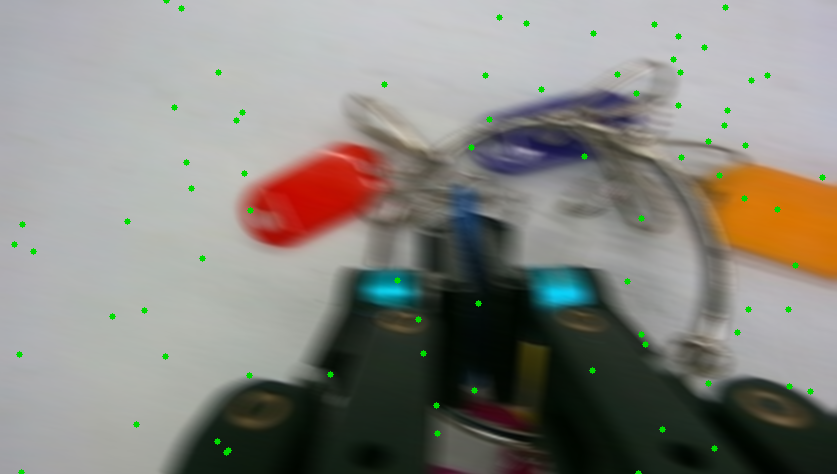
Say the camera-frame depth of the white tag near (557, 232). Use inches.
5.0 inches
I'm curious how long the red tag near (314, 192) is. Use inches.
1.9 inches
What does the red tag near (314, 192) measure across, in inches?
0.8 inches
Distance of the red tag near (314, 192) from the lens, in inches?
5.4 inches
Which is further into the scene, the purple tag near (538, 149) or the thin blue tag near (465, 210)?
the purple tag
